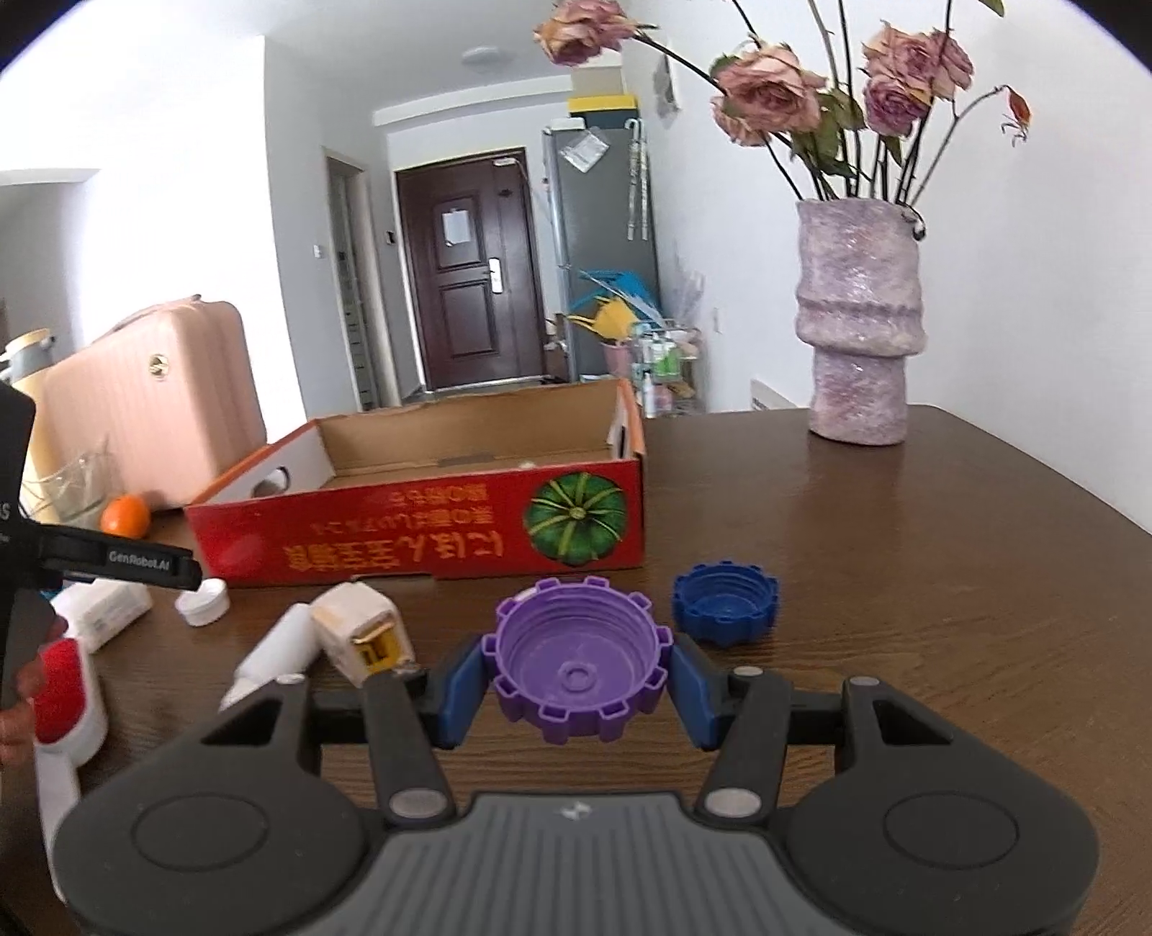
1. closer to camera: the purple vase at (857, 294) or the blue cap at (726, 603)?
The blue cap
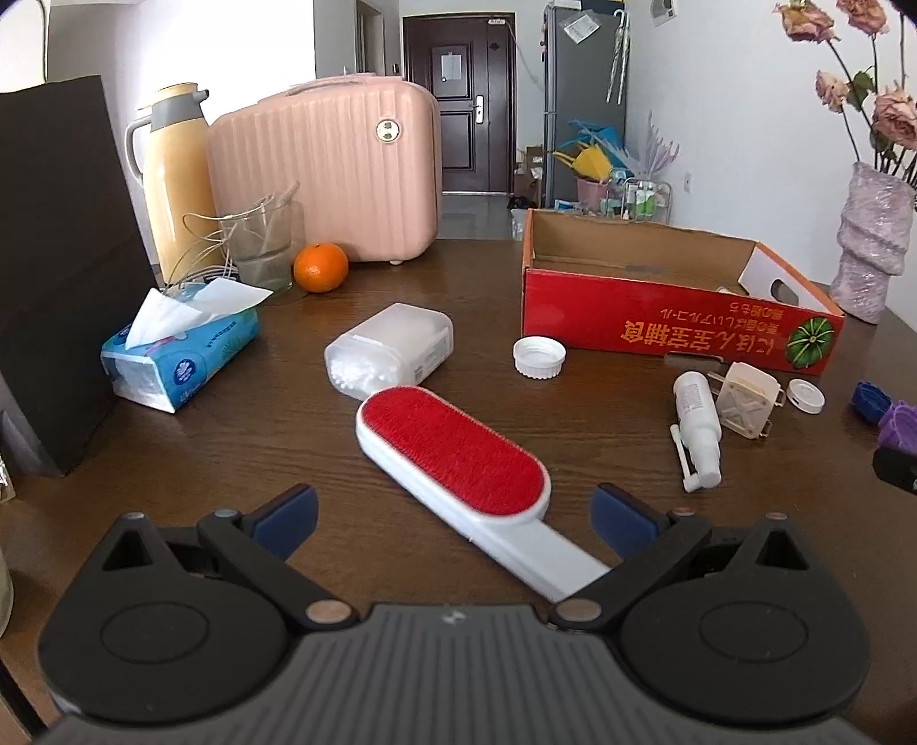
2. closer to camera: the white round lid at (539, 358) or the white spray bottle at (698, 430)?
The white spray bottle
